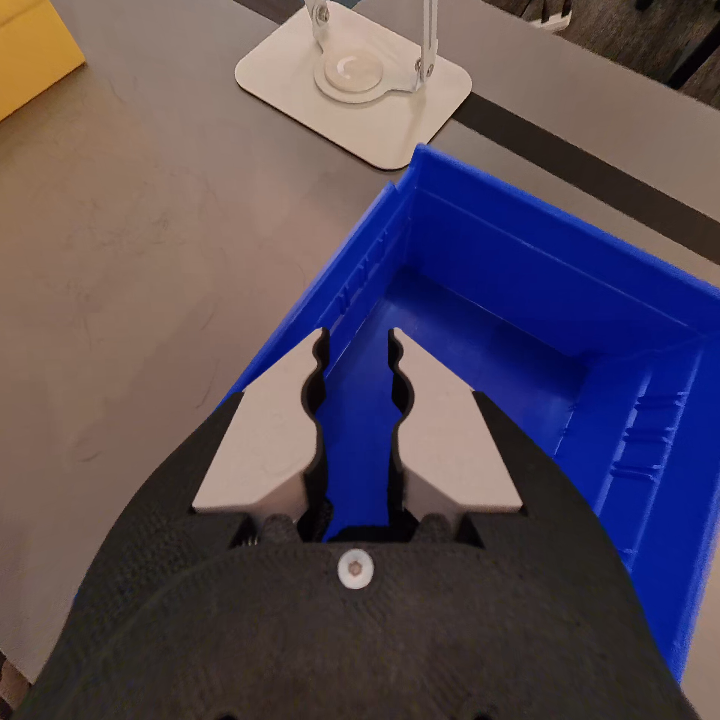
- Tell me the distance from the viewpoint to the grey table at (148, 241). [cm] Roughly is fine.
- roughly 28 cm
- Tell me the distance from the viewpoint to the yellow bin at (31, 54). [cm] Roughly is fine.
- roughly 30 cm
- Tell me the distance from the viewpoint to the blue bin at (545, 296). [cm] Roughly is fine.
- roughly 22 cm
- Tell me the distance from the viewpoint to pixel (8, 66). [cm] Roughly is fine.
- roughly 29 cm
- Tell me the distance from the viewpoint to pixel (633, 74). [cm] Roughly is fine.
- roughly 34 cm
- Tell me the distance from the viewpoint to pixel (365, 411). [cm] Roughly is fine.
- roughly 24 cm
